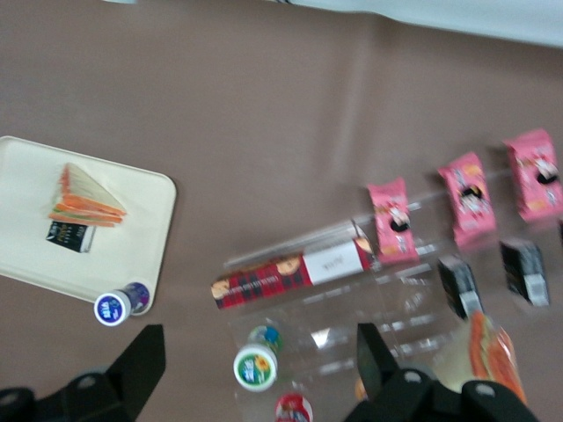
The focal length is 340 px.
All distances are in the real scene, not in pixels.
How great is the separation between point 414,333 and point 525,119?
396 mm

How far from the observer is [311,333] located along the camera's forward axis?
1.954 feet

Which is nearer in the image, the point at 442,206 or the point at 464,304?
the point at 464,304

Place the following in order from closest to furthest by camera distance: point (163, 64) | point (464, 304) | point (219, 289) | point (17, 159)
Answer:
point (464, 304)
point (219, 289)
point (163, 64)
point (17, 159)

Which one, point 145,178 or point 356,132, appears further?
point 145,178

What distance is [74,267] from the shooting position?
647 millimetres

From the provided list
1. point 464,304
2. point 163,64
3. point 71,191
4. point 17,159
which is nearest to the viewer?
point 464,304

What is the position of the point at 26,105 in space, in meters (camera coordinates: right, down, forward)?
(-0.499, -0.204, 0.647)

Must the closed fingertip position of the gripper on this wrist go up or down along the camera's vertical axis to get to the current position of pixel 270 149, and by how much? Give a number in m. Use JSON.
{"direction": "up", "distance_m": 0.162}

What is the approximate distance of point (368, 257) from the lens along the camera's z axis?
468mm

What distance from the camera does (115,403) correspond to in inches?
3.62

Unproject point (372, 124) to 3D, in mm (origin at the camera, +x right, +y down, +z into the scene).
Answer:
(147, -147, 570)

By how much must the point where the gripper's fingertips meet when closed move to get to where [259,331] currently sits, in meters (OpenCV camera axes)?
(-0.029, 0.125, 0.345)

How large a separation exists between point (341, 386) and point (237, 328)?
0.209m

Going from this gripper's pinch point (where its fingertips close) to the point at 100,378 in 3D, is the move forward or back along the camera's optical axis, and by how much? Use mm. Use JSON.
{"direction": "back", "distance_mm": 52}

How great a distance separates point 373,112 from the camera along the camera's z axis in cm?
56.9

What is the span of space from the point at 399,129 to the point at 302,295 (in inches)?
12.96

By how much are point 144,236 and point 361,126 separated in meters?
0.438

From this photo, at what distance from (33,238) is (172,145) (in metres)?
0.338

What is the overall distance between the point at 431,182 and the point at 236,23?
43.5 centimetres

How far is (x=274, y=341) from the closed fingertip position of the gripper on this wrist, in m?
0.352

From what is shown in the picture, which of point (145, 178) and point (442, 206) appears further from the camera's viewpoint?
point (145, 178)

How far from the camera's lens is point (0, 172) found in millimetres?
659

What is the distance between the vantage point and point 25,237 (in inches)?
25.91

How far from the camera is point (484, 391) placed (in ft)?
0.290

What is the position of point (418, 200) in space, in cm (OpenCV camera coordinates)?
(22.2, -1.9, 56.5)

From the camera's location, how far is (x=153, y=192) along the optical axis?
0.620m
